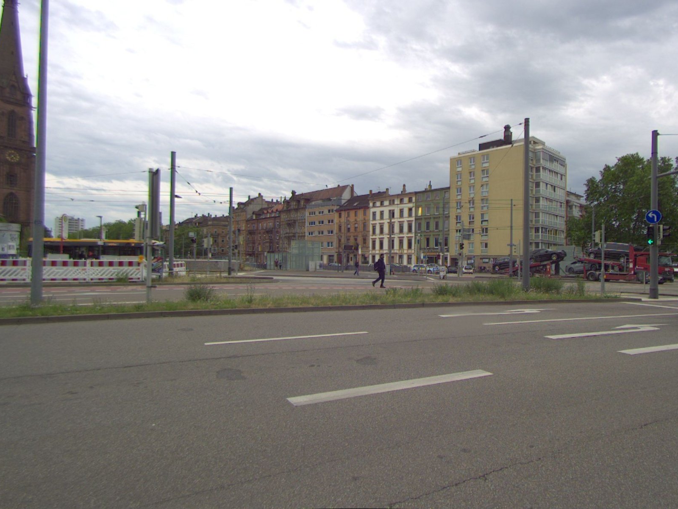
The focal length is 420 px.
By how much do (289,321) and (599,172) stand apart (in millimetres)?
79674

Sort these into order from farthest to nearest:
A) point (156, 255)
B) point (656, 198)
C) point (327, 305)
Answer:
point (656, 198)
point (156, 255)
point (327, 305)

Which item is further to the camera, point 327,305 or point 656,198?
point 656,198

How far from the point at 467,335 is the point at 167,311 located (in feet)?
20.9

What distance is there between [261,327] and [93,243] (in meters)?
38.1

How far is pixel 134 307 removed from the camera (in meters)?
9.36

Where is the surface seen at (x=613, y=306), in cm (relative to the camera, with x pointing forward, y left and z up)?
(1297, -883, -159)

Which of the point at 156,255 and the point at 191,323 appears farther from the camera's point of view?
the point at 156,255

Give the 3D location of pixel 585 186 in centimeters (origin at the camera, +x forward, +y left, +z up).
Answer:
(7528, -4575, 1212)

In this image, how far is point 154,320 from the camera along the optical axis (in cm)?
848

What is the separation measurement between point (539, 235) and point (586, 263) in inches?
1324

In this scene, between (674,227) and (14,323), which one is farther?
(674,227)

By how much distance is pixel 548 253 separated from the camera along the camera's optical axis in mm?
47794

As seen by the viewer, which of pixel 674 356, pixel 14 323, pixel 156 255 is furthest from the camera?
pixel 156 255

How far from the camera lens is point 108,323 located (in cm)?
807

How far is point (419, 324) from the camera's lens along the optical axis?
28.4 ft

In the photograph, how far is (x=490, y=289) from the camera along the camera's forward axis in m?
16.6

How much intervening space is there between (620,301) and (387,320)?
10809mm

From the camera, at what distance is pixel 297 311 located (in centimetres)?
1029

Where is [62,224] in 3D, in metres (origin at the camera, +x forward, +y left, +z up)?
(24.09, 15.37, 1.62)

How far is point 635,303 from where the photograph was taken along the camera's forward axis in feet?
45.8

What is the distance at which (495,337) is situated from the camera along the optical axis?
24.7 ft

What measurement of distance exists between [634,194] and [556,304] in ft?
212
